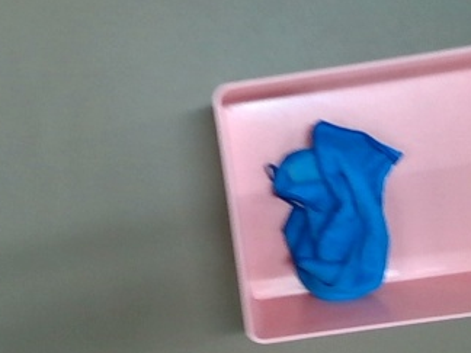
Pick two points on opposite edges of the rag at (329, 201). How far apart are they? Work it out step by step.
Actual size ≈ 18.0 cm
Edge pixels: (317, 297), (339, 127)
Size in pixels = sqrt((339 - 317)^2 + (297 - 127)^2) = 171 px
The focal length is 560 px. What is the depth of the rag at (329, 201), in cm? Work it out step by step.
Depth = focal length * actual size / size in pixels = 560 * 18.0 / 171 = 58.9 cm
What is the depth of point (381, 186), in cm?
57.6
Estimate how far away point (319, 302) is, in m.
0.60
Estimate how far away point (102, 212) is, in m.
0.62
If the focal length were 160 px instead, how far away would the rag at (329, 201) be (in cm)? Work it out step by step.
Depth = focal length * actual size / size in pixels = 160 * 18.0 / 171 = 16.8 cm
